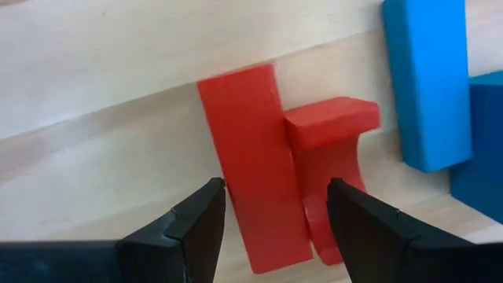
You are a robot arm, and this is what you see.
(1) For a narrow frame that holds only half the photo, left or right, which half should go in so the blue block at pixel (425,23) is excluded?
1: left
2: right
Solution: 1
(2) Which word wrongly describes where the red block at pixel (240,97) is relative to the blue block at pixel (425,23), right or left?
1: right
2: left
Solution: 1
